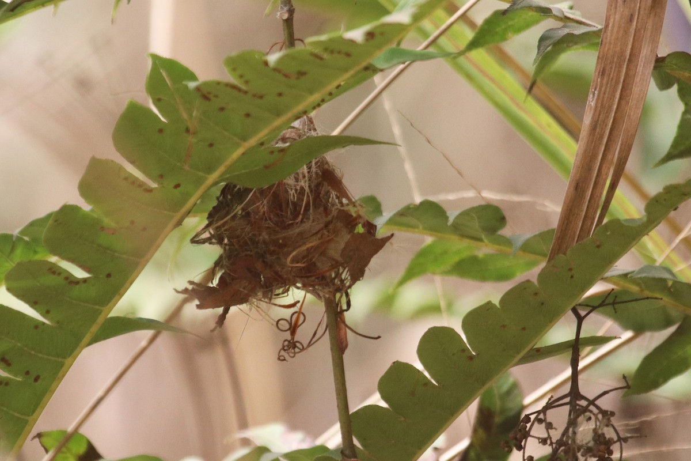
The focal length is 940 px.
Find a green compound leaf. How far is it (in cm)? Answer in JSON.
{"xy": [460, 248], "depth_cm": 51.3}
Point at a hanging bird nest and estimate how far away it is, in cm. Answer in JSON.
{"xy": [286, 240], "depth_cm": 41.6}
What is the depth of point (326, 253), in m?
0.416
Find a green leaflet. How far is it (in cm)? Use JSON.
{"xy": [286, 159], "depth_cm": 37.4}
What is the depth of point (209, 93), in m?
0.347
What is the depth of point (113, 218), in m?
0.375
